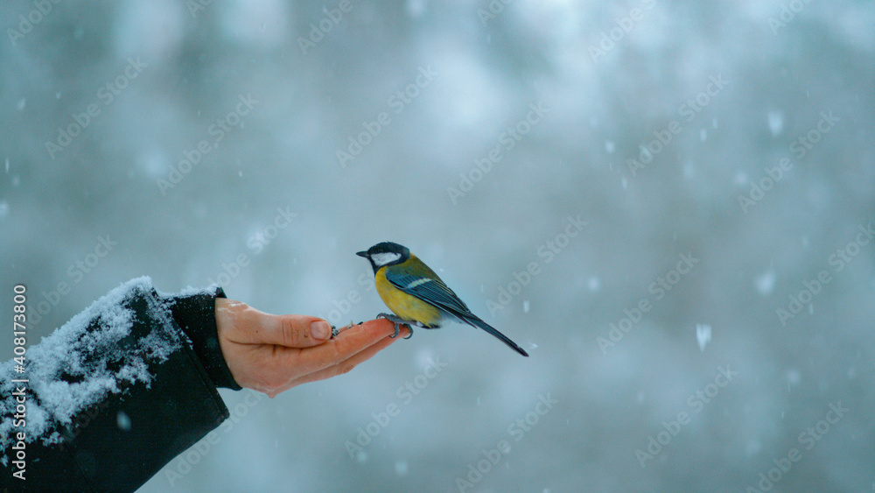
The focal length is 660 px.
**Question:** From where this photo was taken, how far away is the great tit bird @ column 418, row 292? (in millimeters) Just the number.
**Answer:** 464

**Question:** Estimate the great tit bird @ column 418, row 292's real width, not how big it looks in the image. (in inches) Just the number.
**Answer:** 2.1

